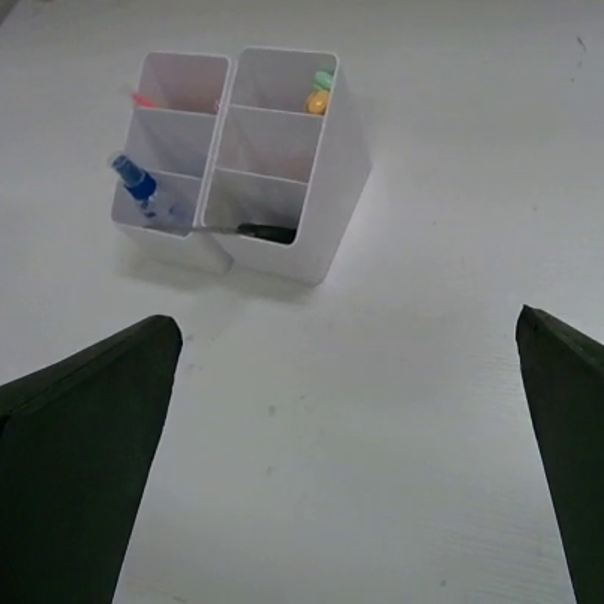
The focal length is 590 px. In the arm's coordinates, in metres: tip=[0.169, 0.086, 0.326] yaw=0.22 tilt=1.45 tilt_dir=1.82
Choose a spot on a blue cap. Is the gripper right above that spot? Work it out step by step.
Blue cap: pixel (140, 183)
Where the gripper would land: (468, 516)
Gap right in the picture ≈ -0.231 m
Gap up in the picture ≈ 0.244 m
Picture right, in the arm's axes = (cos(yaw), sin(yaw)) = (cos(0.22), sin(0.22)) = (0.976, 0.218)
Picture up, in the arm's axes = (-sin(yaw), cos(yaw)) = (-0.218, 0.976)
Move = gap right × picture right + gap up × picture up = -0.231 × (0.976, 0.218) + 0.244 × (-0.218, 0.976) = (-0.279, 0.188) m
Goal = tip + move = (0.169, 0.086) + (-0.279, 0.188) = (-0.110, 0.274) m
Length of the move = √((-0.279)² + 0.188²) = 0.336 m
Lined up (within 0.02 m)? 0.336 ≥ 0.02, so no
